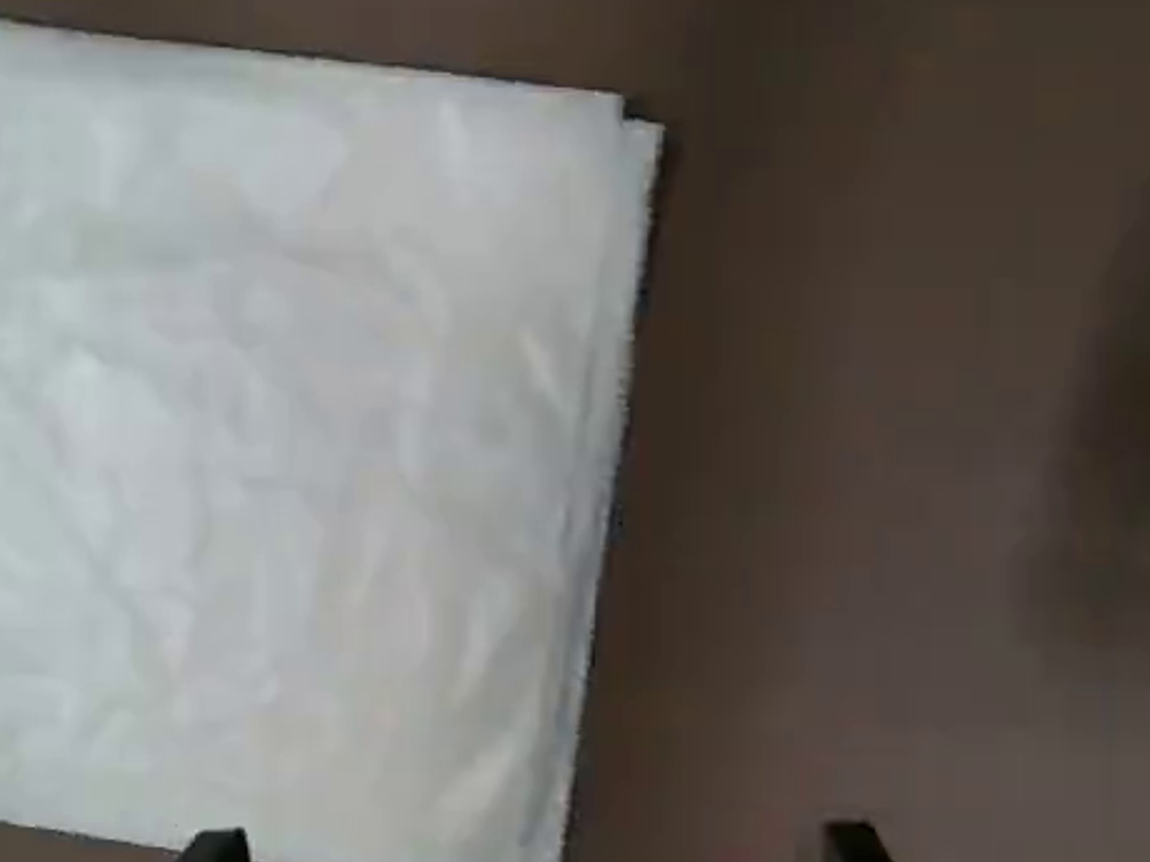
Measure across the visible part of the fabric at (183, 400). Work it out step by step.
Physical size ≈ 46.5 cm
Edges: (127, 837), (229, 54)
Size in the image = √((229 - 127)² + (837 - 54)²) = 790 px
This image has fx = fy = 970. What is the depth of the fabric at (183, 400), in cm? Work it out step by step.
Distance = focal length × physical size / size in the image = 970 × 46.5 / 790 = 57.1 cm
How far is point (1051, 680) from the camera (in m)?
0.543
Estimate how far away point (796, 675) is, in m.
0.552
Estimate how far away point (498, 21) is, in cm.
51.9
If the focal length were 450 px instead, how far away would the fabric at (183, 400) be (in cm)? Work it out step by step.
Distance = focal length × physical size / size in the image = 450 × 46.5 / 790 = 26.5 cm
